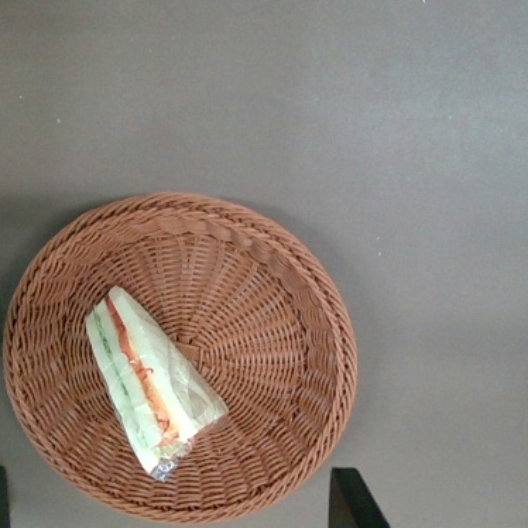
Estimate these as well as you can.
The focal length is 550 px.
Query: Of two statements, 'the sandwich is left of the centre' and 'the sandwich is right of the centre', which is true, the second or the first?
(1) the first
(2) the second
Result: (1)
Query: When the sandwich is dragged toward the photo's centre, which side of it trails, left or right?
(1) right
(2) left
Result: (2)
